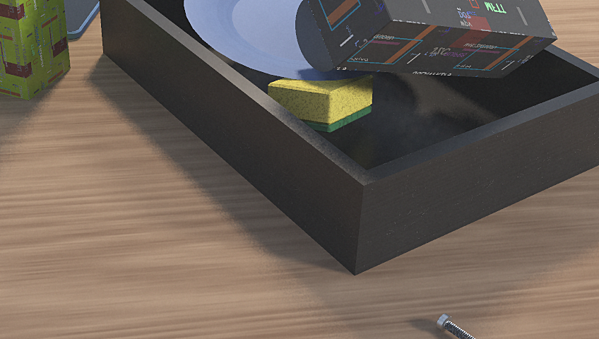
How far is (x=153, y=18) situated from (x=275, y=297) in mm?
288

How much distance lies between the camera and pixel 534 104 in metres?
0.81

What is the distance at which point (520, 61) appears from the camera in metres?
0.78

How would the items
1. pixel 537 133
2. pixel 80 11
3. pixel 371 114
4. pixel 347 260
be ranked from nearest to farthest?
pixel 347 260 < pixel 537 133 < pixel 371 114 < pixel 80 11

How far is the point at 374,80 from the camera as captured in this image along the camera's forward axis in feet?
2.87

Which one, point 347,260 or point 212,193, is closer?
point 347,260

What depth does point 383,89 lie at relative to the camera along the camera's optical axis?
2.827 feet

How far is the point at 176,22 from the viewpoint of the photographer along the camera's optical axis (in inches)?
36.17

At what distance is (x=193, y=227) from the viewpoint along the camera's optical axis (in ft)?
2.26

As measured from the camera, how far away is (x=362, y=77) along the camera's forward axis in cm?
79.1

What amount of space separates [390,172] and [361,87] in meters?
0.17

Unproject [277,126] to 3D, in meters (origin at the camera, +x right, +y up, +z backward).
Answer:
(-0.015, 0.030, -0.676)

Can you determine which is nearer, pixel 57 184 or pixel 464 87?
pixel 57 184

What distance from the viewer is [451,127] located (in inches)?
31.98

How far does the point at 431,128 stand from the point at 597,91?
14.4cm

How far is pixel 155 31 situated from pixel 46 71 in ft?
0.37

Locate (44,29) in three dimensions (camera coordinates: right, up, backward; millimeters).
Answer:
(-217, 119, -817)
